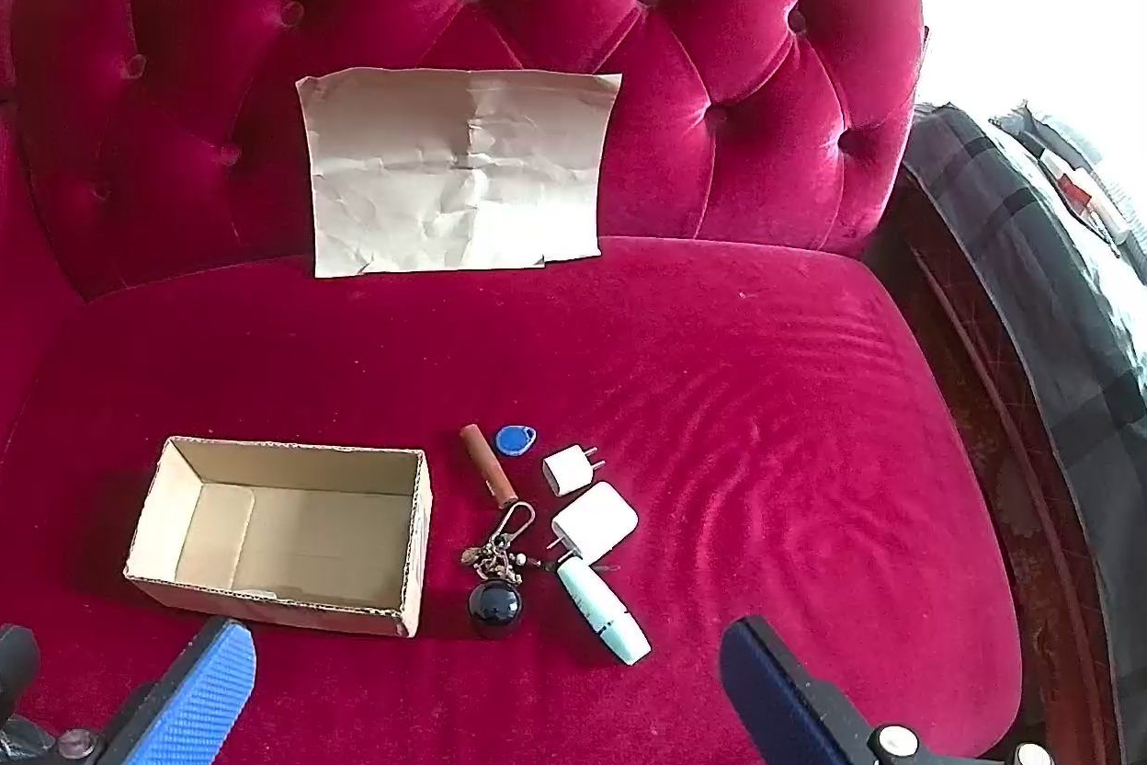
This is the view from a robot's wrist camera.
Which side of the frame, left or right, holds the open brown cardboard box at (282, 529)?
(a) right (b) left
b

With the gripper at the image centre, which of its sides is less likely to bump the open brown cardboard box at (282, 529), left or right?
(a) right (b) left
a

